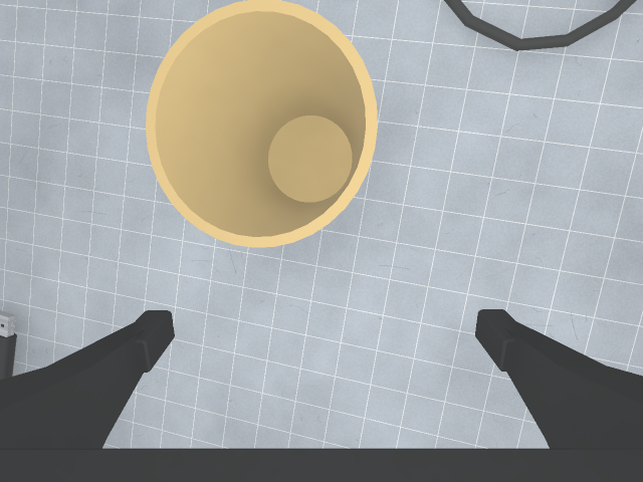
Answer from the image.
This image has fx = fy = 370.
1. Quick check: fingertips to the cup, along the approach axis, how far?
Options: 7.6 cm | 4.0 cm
7.6 cm
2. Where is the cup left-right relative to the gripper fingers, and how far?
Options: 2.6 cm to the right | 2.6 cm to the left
2.6 cm to the left
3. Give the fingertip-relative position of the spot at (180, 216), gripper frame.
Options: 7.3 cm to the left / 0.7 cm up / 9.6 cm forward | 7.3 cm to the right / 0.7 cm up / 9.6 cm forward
7.3 cm to the left / 0.7 cm up / 9.6 cm forward
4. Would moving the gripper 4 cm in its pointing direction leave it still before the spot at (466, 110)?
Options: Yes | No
Yes
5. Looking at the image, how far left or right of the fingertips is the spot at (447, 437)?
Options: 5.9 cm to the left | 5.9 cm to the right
5.9 cm to the right
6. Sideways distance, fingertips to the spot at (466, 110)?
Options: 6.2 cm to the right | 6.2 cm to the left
6.2 cm to the right
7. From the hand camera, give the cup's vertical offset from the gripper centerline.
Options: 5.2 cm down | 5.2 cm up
5.2 cm up
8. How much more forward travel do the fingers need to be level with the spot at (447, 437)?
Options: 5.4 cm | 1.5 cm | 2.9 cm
5.4 cm
